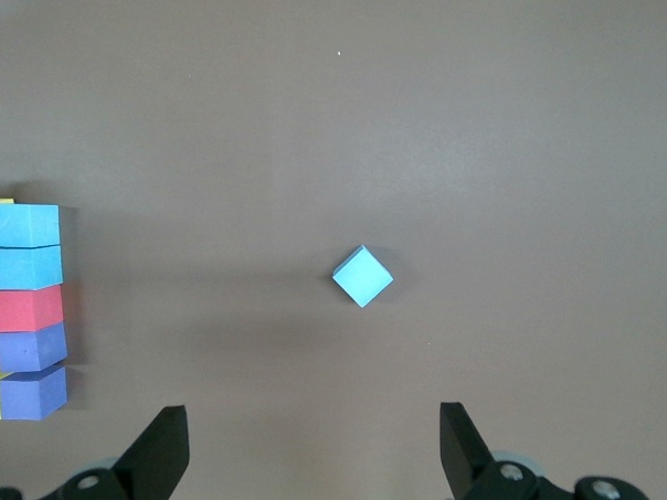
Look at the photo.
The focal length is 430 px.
what's the real distance the spot at pixel (22, 290) to the spot at pixel (382, 141)
Report lengths in centimeters.
55.9 centimetres.
Range to the spot at pixel (556, 84) in centimeters?
60.1 centimetres.
Work out how far the spot at pixel (327, 405) is from the camera's viewpoint. Report lengths in centimeters.
67.5 centimetres.
Find the depth of the spot at pixel (22, 290). Report lengths in centimeters.
61.4 centimetres.
Say the depth of the spot at pixel (517, 254). Report lengths in centimeters.
63.2 centimetres.
What's the straight distance from the spot at pixel (517, 254) over to the spot at pixel (135, 352) in centimeters?
61.3 centimetres.
distance camera the spot at pixel (151, 158)
Report lengths in centimeters.
64.4 centimetres.
What's the depth of the spot at pixel (382, 141) in this frame in centimeters?
62.3 centimetres.
